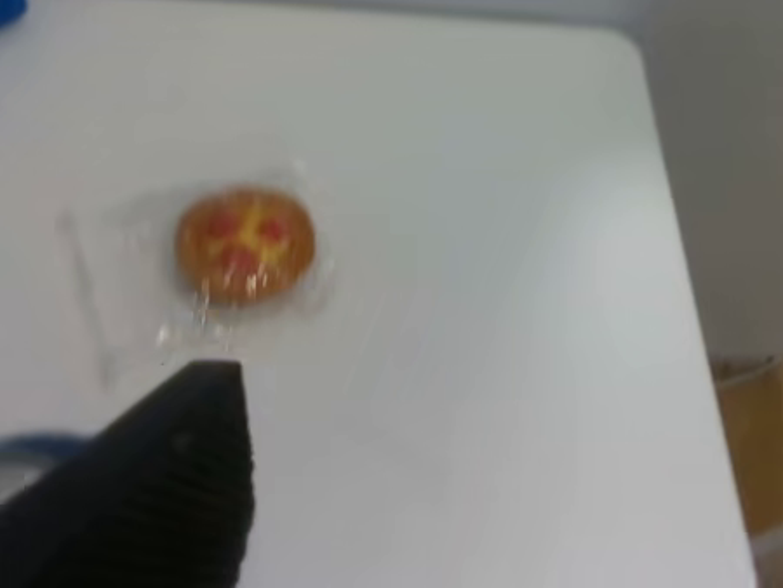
For the round pastry, the width is 3 inches.
